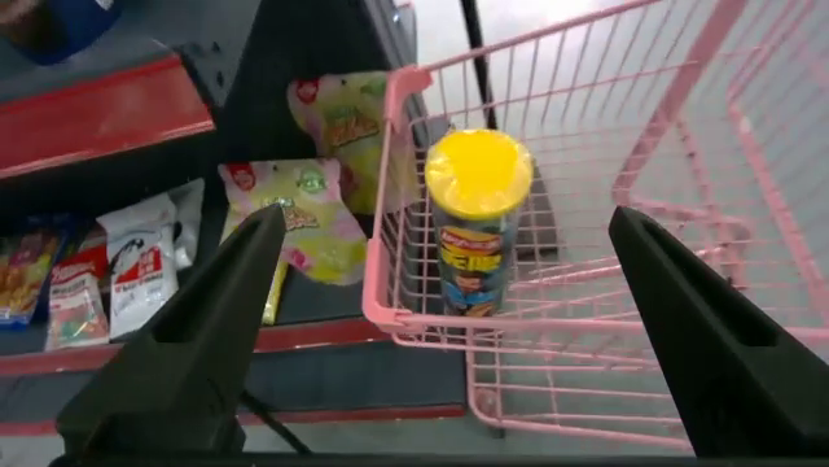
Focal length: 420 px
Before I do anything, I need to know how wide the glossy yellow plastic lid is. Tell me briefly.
roughly 0.067 metres
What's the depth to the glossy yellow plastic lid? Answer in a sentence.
It's about 0.269 metres away.
